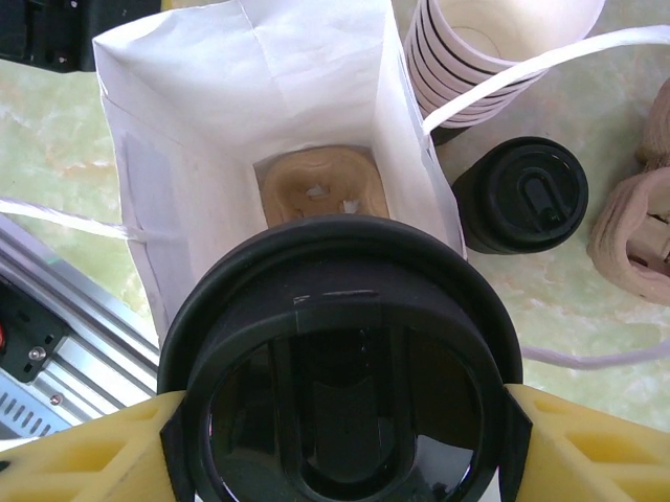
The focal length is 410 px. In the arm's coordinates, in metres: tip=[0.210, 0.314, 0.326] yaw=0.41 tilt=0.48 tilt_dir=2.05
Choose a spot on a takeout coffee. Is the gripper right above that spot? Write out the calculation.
Takeout coffee: at (340, 366)
Spot straight below the gripper: (345, 411)
Gap right in the image ≈ 0.000 m
Gap up in the image ≈ 0.013 m
Image right, in the arm's axes = (cos(yaw), sin(yaw)) = (cos(0.41), sin(0.41)) = (0.917, 0.399)
Image up, in the arm's axes = (-sin(yaw), cos(yaw)) = (-0.399, 0.917)
Move = gap right × image right + gap up × image up = 0.000 × (0.917, 0.399) + 0.013 × (-0.399, 0.917) = (-0.005, 0.012) m
Target = tip + move = (0.210, 0.314) + (-0.005, 0.012) = (0.205, 0.326) m
Length of the move = √((-0.005)² + 0.012²) = 0.013 m
Lined up (within 0.02 m)? 0.013 < 0.02, so yes
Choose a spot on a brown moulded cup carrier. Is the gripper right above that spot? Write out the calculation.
Brown moulded cup carrier: at (314, 188)
Spot straight below the gripper: (345, 411)
Gap right in the image ≈ -0.036 m
Gap up in the image ≈ 0.112 m
Image right, in the arm's axes = (cos(yaw), sin(yaw)) = (cos(0.41), sin(0.41)) = (0.917, 0.399)
Image up, in the arm's axes = (-sin(yaw), cos(yaw)) = (-0.399, 0.917)
Move = gap right × image right + gap up × image up = -0.036 × (0.917, 0.399) + 0.112 × (-0.399, 0.917) = (-0.078, 0.088) m
Target = tip + move = (0.210, 0.314) + (-0.078, 0.088) = (0.132, 0.402) m
Length of the move = √((-0.078)² + 0.088²) = 0.118 m
Lined up (within 0.02 m)? 0.118 ≥ 0.02, so no
